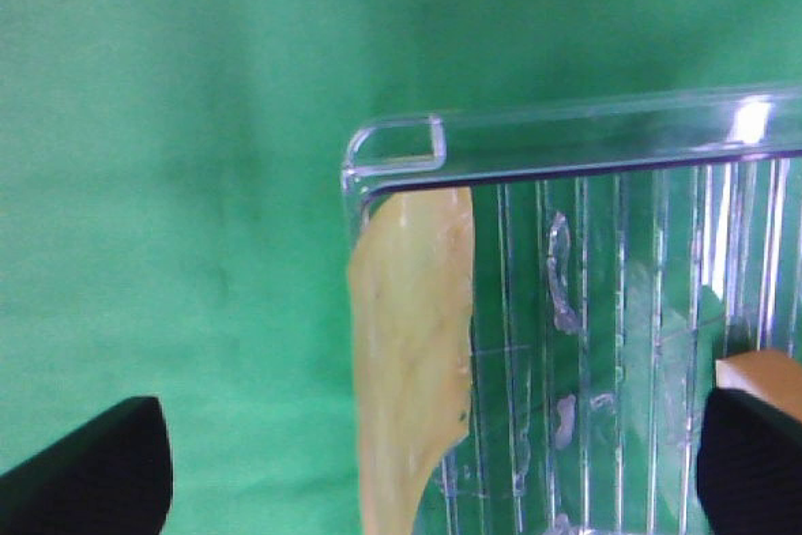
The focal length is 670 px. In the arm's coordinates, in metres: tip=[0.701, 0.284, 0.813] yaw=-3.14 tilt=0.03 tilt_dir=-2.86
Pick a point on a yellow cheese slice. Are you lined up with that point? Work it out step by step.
Yellow cheese slice: pixel (410, 272)
Where the gripper would land: (424, 322)
Gap right in the picture ≈ -0.004 m
Gap up in the picture ≈ 0.012 m
Picture right, in the arm's axes = (cos(yaw), sin(yaw)) = (cos(-3.14), sin(-3.14)) = (-1.000, -0.002)
Picture up, in the arm's axes = (-sin(yaw), cos(yaw)) = (0.002, -1.000)
Move = gap right × picture right + gap up × picture up = -0.004 × (-1.000, -0.002) + 0.012 × (0.002, -1.000) = (0.004, -0.012) m
Target = tip + move = (0.701, 0.284) + (0.004, -0.012) = (0.705, 0.272) m
Distance to move = √(0.004² + (-0.012)²) = 0.013 m
Lined up (within 0.02 m)? 0.013 < 0.02, so yes
